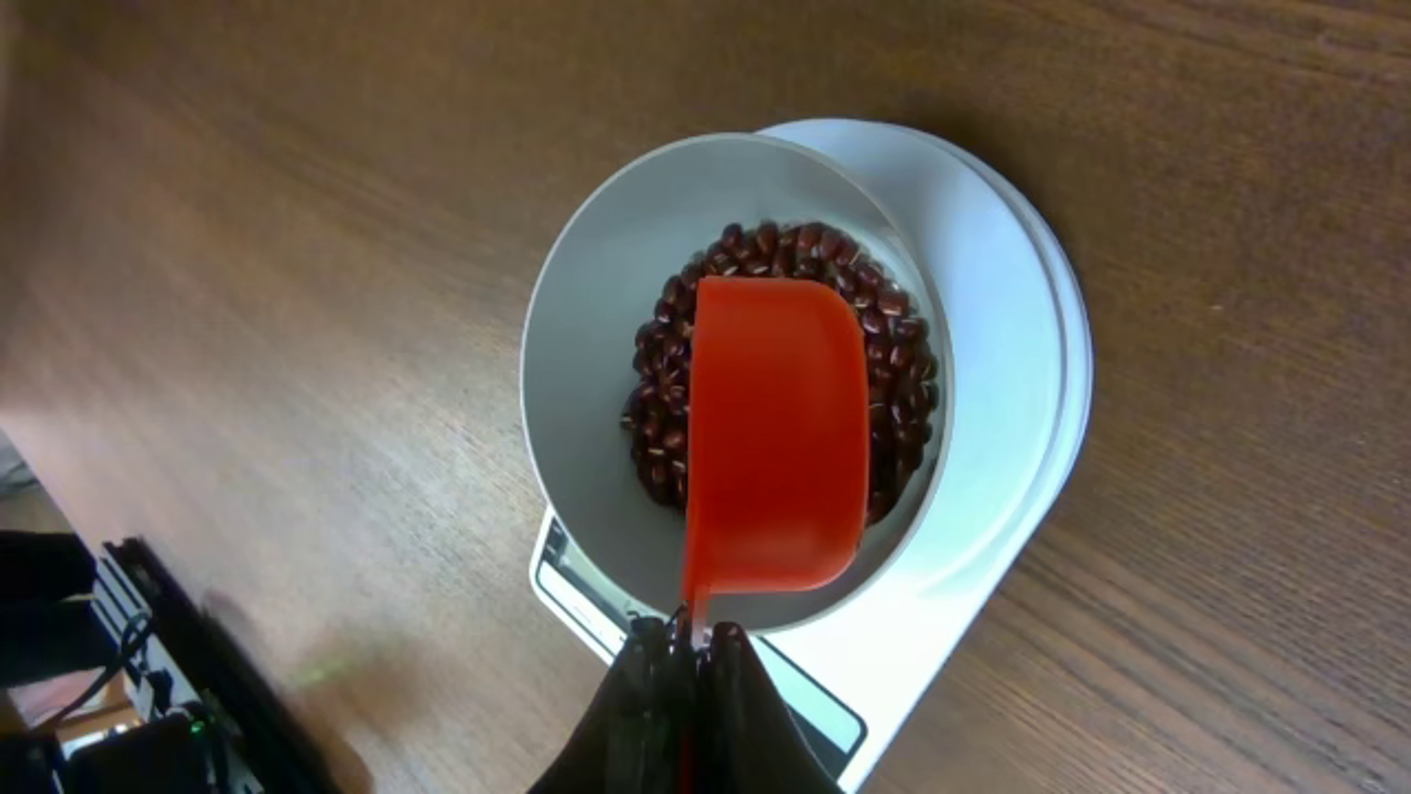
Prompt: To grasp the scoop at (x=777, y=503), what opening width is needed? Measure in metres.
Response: about 0.032 m

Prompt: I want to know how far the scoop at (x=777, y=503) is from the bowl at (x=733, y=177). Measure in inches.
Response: about 3.8 in

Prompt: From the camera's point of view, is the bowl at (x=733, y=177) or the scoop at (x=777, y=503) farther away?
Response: the bowl

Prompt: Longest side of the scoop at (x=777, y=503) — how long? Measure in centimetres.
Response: about 5.7 cm

